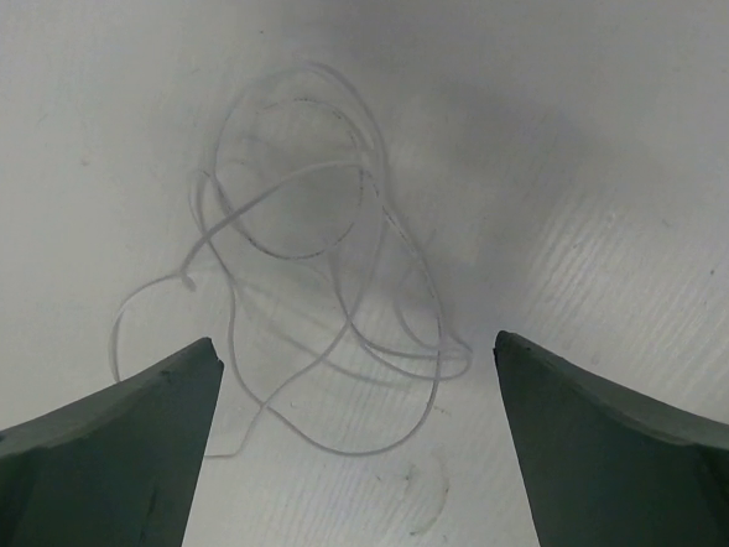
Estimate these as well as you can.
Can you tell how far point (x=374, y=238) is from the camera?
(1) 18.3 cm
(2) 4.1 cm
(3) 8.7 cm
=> 1
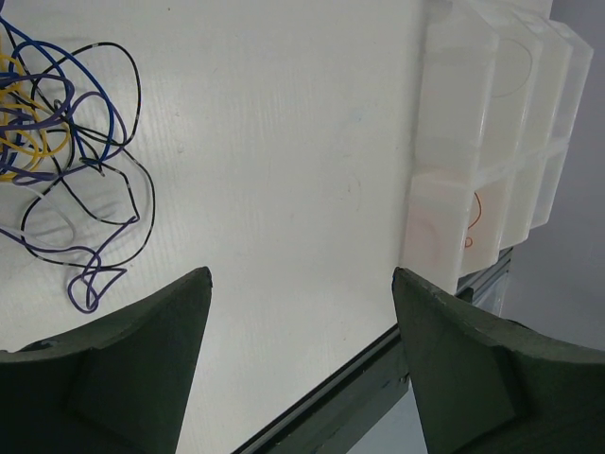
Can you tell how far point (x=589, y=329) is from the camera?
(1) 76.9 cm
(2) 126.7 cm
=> 1
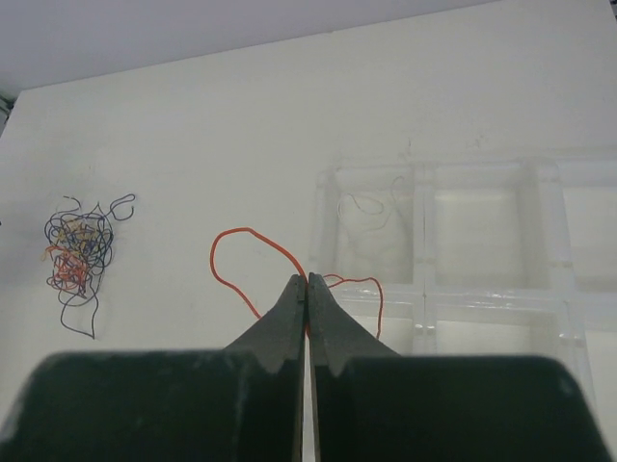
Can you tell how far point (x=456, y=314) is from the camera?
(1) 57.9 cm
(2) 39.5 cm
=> 2
